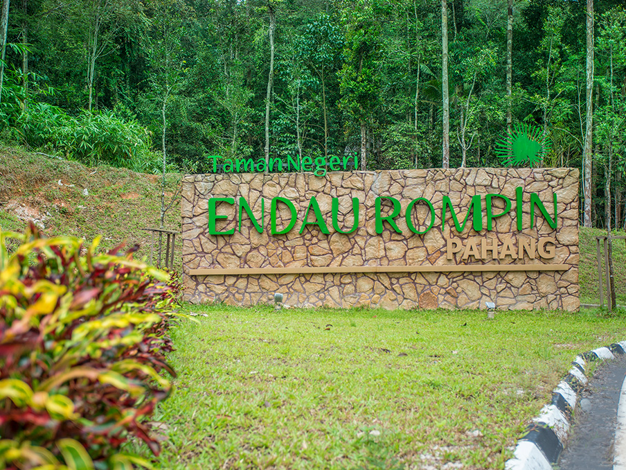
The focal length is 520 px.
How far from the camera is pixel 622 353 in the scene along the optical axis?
599cm

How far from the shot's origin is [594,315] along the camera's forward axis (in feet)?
28.7

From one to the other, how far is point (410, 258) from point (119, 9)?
1421 centimetres

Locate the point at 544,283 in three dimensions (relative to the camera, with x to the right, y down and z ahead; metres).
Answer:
(3.90, 0.82, 9.02)

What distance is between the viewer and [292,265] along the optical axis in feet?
30.0

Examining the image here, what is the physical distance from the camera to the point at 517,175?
9133mm

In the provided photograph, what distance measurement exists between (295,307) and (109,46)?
1542cm

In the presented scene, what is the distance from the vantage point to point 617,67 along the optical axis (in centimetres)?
1811

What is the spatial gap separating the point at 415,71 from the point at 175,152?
34.3 feet

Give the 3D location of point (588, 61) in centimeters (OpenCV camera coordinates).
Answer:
(825, -519, 1622)

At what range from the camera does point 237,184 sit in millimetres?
9257

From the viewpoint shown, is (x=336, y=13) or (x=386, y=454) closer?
(x=386, y=454)

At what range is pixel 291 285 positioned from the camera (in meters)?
9.14

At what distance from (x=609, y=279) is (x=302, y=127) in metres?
15.2

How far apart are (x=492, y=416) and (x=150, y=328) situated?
2161 millimetres

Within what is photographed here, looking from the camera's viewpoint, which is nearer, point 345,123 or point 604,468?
point 604,468

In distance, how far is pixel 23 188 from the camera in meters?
11.5

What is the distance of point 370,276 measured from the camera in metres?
9.11

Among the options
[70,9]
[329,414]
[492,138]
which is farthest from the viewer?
[492,138]

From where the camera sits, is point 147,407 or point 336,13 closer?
point 147,407

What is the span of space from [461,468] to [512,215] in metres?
7.23

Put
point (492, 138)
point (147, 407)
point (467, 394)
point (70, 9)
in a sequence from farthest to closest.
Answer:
point (492, 138), point (70, 9), point (467, 394), point (147, 407)

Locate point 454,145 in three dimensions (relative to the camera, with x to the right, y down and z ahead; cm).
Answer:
(534, -339, 2013)
